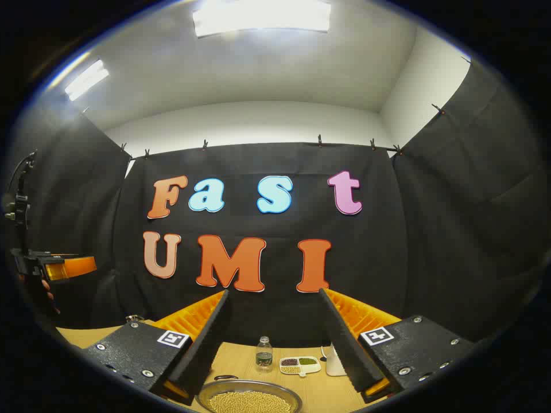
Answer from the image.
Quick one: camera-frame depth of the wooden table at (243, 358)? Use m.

That's 0.582 metres.

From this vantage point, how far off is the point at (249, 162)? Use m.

It's about 1.062 metres away.

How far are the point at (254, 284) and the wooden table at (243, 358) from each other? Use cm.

Somewhere around 44.2 centimetres.

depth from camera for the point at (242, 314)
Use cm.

Roughly 75.2 centimetres from the viewpoint.

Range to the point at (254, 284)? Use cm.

The depth is 81.0 centimetres.

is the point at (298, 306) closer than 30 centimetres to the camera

No.

